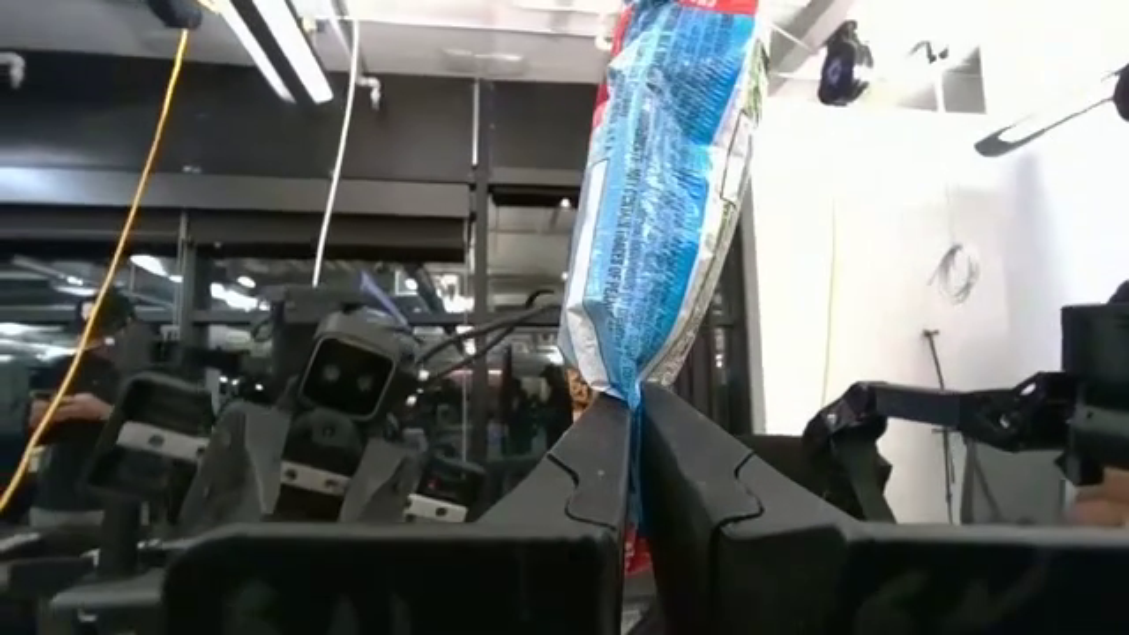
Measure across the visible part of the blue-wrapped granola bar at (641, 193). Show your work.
Actual span ≈ 3.2 cm
Edges: (584, 181), (737, 214)
Apparent span = √((737 - 584)² + (214 - 181)²) = 157 px
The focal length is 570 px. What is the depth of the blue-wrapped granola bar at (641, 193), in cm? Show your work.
Distance from the camera = focal length · actual span / apparent span = 570 · 3.2 / 157 = 11.6 cm
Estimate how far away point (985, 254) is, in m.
2.712
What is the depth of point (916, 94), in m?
2.755
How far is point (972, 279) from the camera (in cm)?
270.0
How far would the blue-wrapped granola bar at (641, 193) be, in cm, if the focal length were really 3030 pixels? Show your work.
Distance from the camera = focal length · actual span / apparent span = 3030 · 3.2 / 157 = 61.8 cm
